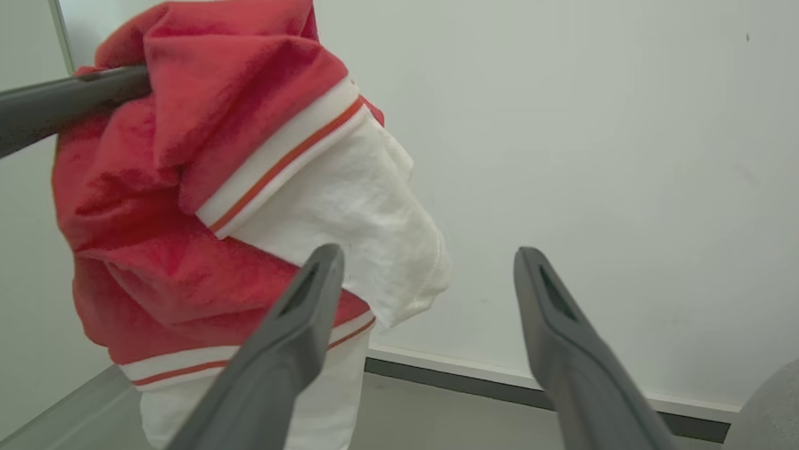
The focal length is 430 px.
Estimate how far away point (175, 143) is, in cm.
15.4
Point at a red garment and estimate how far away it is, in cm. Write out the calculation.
Position in the image: (179, 288)
Opposite edges: (188, 3), (219, 344)
Size in pixels = √((219 − 188)² + (344 − 3)²) = 342 px
Real size ≈ 14.8 cm
Distance = focal length × real size / size in pixels = 430 × 14.8 / 342 = 18.6 cm
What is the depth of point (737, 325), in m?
0.606
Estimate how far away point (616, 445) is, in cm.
6.1
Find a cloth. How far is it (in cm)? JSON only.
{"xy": [242, 168], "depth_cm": 16.8}
